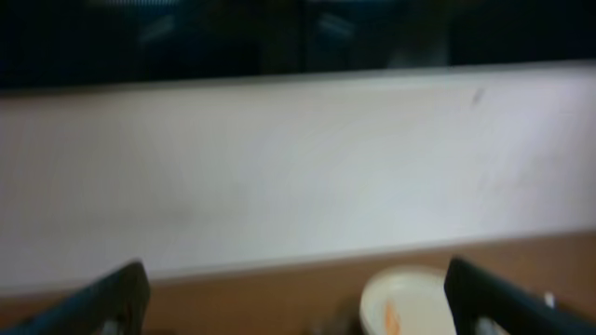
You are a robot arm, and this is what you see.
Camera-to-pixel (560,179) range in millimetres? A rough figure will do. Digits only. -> 711
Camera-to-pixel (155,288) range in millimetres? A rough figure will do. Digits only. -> 576
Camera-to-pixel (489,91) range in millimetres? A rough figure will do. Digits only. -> 651
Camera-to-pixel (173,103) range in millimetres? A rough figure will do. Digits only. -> 576
